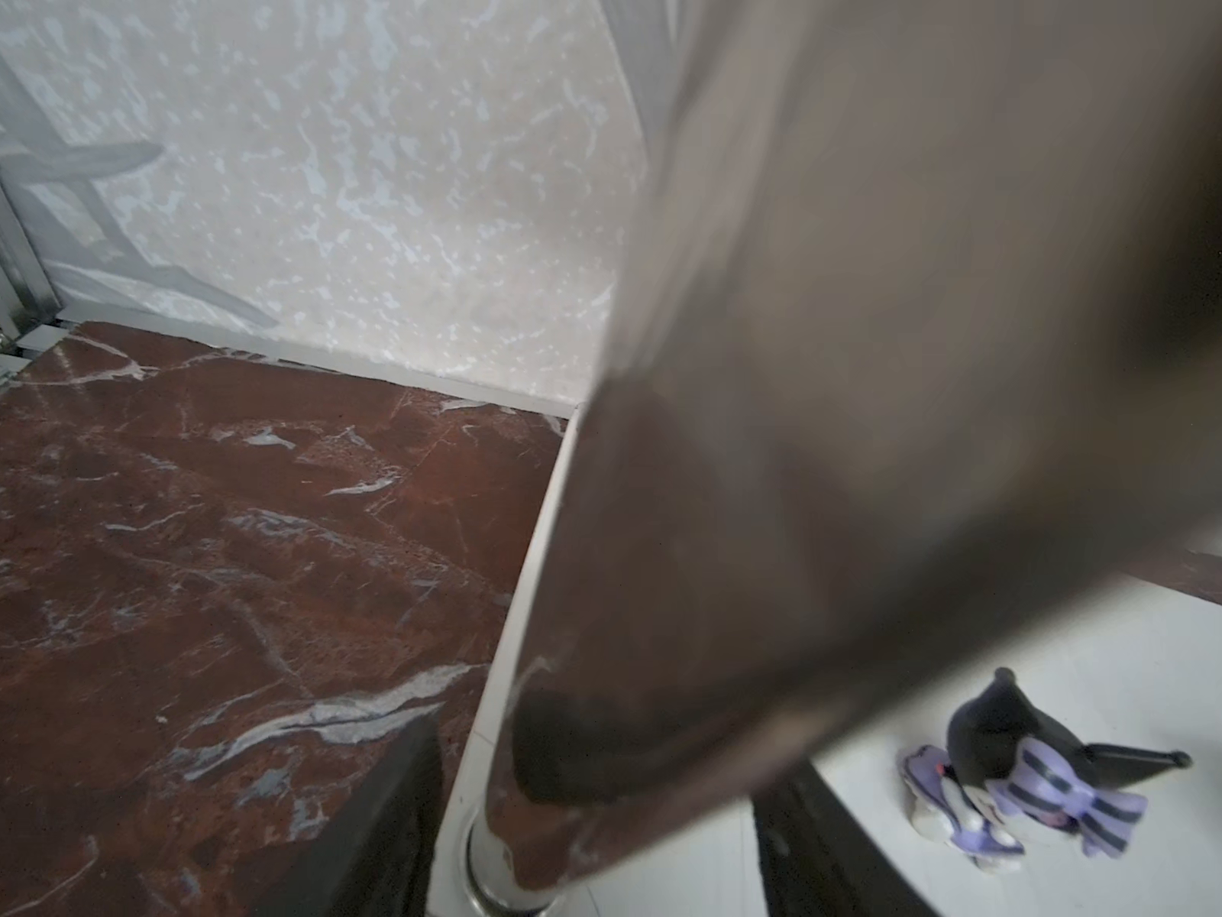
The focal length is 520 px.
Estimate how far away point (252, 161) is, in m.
0.29
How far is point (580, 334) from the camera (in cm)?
35.4
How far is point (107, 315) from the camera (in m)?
0.33
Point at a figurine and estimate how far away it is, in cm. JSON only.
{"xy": [1013, 778], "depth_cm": 15.0}
